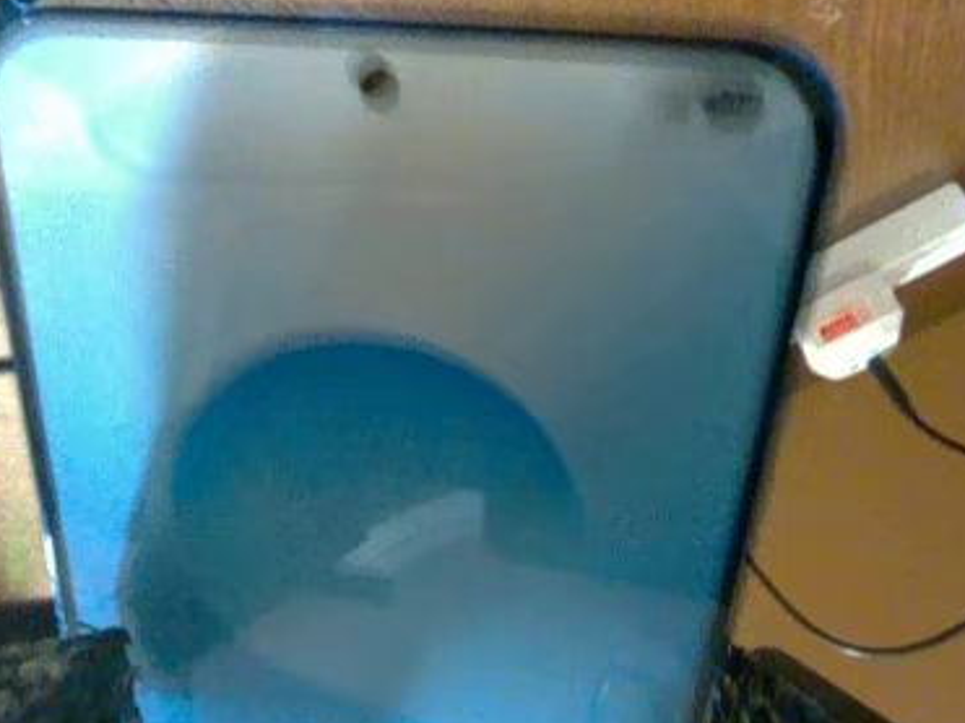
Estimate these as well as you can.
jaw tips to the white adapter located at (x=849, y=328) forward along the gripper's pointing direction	13 inches.
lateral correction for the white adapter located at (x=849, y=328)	8 inches right.
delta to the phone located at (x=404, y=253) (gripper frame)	0 inches left, then 2 inches up, then 0 inches forward.
